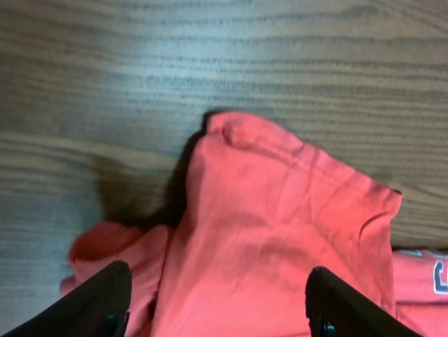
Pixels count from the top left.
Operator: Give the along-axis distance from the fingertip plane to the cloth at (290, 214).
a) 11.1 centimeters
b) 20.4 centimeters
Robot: a
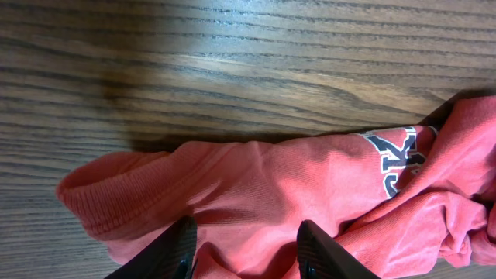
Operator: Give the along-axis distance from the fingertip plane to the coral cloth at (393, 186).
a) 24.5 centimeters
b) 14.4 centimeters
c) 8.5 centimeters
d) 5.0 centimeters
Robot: d
